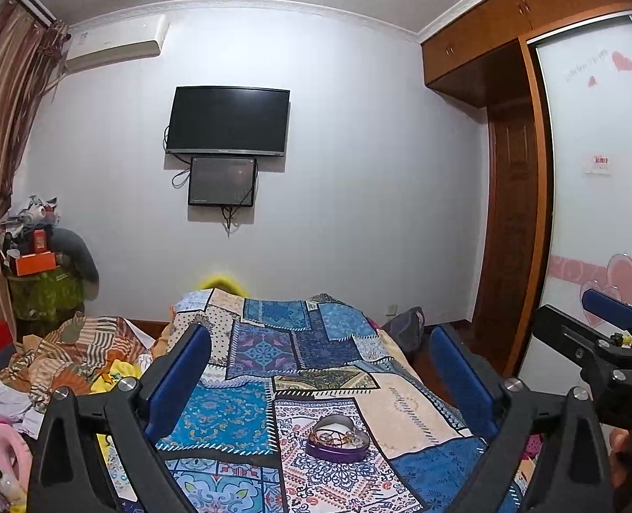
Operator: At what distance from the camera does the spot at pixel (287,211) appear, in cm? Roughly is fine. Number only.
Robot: 168
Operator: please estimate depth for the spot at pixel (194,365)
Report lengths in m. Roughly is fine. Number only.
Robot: 0.10
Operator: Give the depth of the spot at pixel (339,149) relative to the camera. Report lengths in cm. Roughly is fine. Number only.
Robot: 169
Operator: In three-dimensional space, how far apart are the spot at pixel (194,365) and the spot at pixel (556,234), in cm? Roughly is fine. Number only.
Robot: 142
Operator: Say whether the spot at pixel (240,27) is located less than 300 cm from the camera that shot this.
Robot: Yes
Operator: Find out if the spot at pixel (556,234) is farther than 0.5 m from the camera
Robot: Yes
